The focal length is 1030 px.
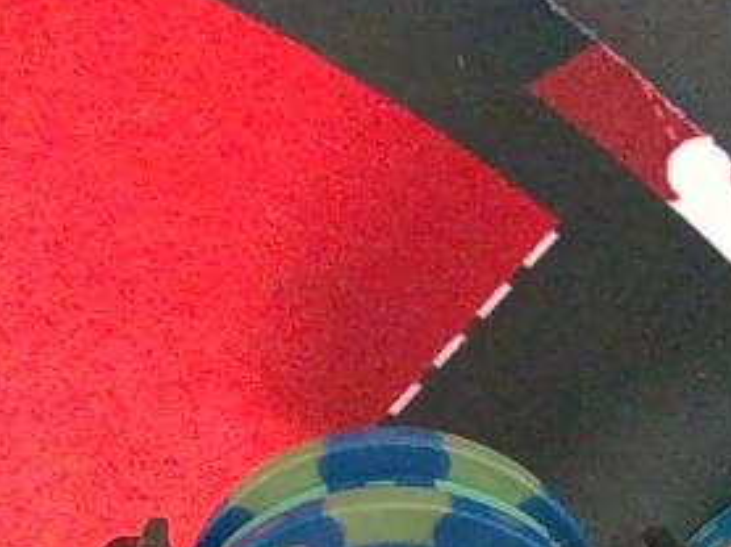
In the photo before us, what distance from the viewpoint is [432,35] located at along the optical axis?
10.6cm

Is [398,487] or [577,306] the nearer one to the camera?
[398,487]

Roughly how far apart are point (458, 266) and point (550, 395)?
18 millimetres

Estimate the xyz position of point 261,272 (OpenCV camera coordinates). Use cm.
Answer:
(-1.1, 0.0, 11.2)

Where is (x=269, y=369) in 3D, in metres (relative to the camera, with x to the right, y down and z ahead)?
(-0.011, 0.011, 0.115)

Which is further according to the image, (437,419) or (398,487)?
(437,419)

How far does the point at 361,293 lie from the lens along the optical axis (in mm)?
112

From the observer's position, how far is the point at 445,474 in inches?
3.56

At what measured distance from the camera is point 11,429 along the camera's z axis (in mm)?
116

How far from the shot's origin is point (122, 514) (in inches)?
4.67

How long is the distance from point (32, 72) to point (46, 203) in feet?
0.046

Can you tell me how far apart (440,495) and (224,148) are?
0.044 m

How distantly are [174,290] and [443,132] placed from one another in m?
0.034

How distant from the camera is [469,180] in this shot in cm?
10.9

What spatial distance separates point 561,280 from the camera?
112 mm

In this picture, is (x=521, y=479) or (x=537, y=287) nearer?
(x=521, y=479)

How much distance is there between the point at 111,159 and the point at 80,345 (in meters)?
0.021

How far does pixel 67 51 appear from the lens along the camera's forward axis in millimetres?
106

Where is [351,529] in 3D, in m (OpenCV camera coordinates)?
(-0.001, 0.020, 0.083)

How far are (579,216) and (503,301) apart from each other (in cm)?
1.2

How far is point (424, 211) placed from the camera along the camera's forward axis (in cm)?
11.0
